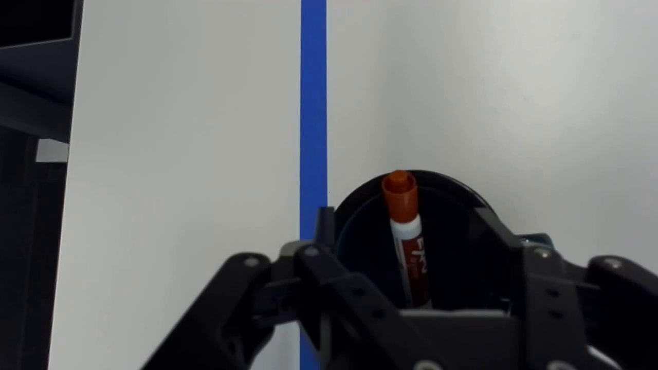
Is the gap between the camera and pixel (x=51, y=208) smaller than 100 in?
Yes
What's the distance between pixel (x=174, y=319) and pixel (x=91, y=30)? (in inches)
12.2 in
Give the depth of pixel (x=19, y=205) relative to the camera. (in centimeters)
131.7 cm
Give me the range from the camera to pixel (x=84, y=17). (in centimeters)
40.3 cm
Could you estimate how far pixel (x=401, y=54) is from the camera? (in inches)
12.6 in
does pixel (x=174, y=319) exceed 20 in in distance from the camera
No
